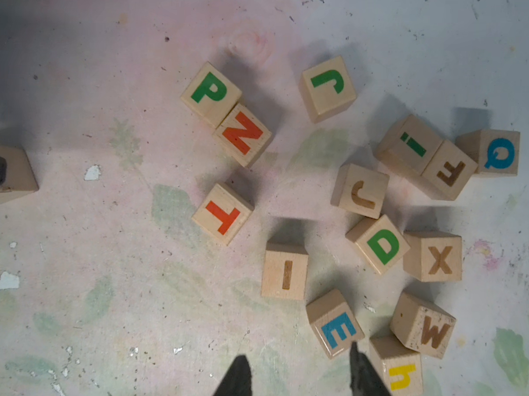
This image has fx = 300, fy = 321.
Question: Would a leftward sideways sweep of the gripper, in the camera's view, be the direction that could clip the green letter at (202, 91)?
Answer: yes

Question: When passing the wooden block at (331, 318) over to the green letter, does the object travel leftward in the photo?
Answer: yes

